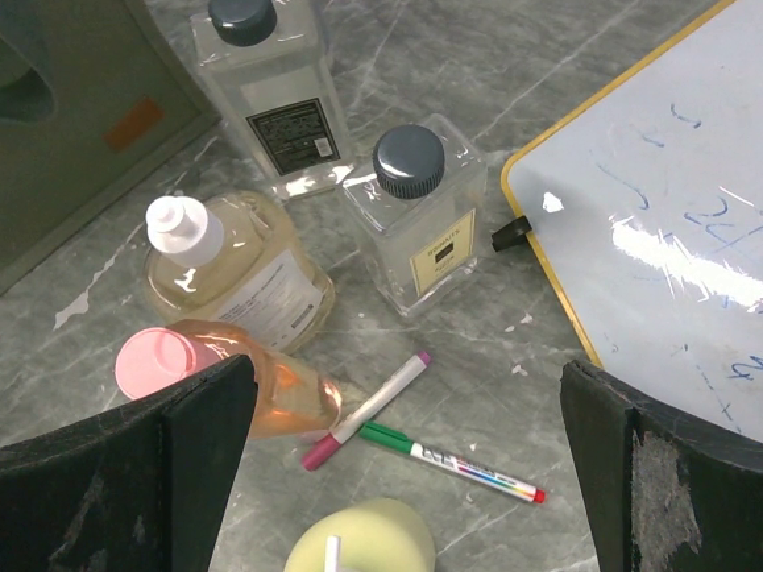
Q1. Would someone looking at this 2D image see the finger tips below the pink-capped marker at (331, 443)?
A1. No.

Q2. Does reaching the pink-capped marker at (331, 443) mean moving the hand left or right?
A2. Hmm, left.

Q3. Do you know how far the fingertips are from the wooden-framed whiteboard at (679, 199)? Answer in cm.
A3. About 27.3 cm from the wooden-framed whiteboard at (679, 199).

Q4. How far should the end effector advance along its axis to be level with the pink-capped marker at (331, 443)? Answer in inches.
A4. 3.2 in from the fingertips.

